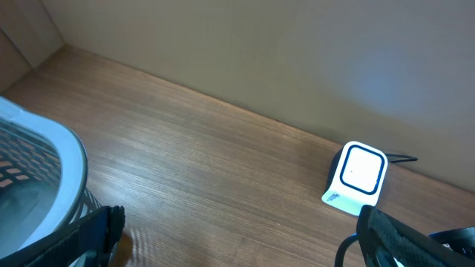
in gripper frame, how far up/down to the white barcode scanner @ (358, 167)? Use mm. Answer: It's 190 millimeters down in the gripper's frame.
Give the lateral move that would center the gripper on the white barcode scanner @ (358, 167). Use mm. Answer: 235 millimeters right, roughly.
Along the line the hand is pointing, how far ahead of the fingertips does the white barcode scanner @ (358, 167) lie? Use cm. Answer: Around 31.9 centimeters to go.
